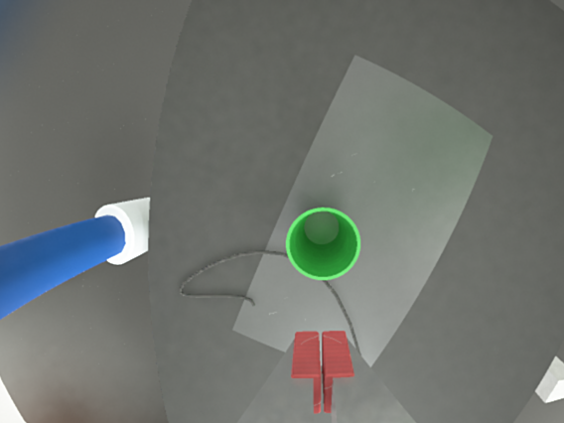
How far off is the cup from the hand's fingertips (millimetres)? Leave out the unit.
250
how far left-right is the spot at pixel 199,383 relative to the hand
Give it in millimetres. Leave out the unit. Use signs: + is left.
+197
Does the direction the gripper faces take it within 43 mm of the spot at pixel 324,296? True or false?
false
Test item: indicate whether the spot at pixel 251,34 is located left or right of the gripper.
left
